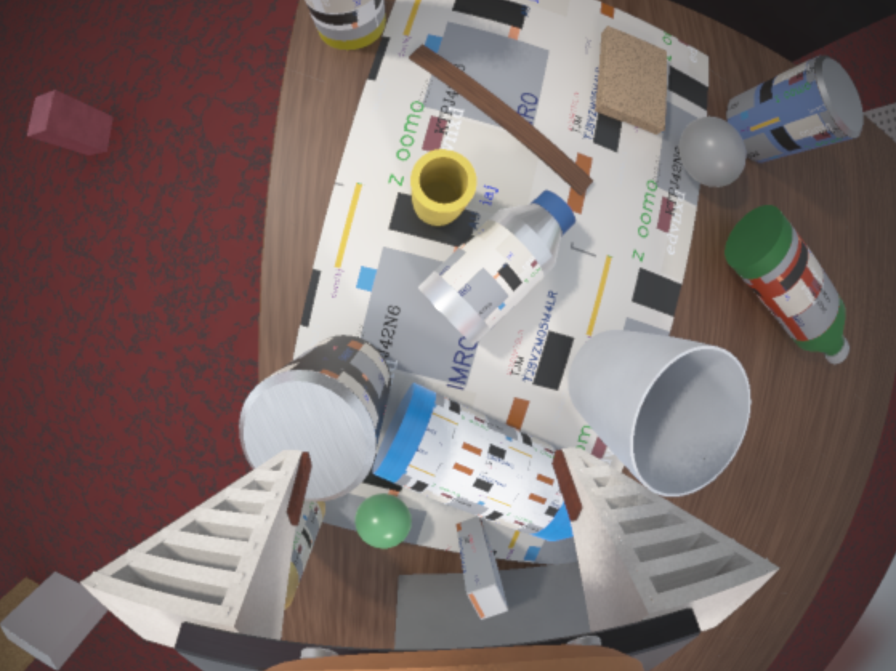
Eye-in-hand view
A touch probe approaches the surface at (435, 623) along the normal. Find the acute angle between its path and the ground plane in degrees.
About 0 degrees
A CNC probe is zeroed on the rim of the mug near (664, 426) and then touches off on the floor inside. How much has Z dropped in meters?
About 0.106 m
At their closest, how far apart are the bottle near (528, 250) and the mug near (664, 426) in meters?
About 0.062 m
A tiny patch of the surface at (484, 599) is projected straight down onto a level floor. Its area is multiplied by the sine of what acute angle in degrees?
About 90 degrees
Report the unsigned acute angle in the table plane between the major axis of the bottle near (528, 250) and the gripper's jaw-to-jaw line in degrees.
About 44 degrees
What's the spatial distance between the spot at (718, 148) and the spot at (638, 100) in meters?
About 0.072 m
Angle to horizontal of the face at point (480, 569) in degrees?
About 90 degrees
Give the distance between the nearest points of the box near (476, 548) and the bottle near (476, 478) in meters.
About 0.019 m
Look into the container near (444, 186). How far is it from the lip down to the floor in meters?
About 0.057 m
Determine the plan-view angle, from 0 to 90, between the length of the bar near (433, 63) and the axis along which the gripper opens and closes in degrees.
About 40 degrees
